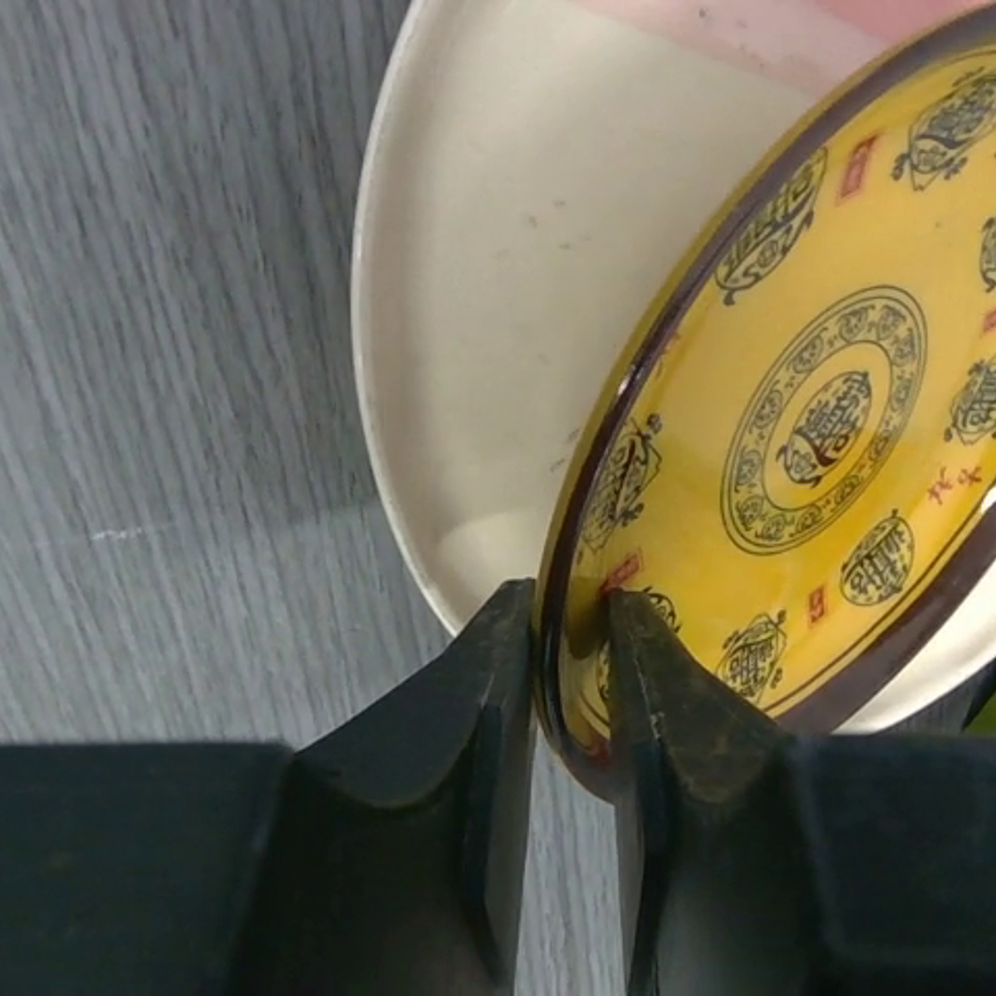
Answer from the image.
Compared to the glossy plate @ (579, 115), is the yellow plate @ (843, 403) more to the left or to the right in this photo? Right.
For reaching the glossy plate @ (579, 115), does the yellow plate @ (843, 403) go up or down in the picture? Up.
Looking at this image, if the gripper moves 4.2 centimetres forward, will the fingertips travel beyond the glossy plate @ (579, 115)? No.
